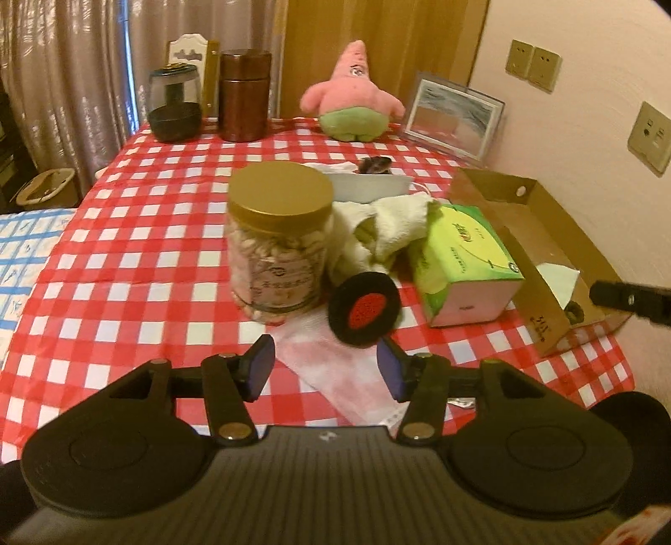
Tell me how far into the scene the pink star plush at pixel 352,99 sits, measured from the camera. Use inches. 22.8
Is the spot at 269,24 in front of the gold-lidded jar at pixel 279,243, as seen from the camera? no
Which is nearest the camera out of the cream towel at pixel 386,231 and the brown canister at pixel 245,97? cream towel
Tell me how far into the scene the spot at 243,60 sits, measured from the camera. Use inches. 19.6
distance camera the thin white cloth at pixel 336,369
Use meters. 0.279
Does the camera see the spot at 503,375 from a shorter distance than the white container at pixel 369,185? yes
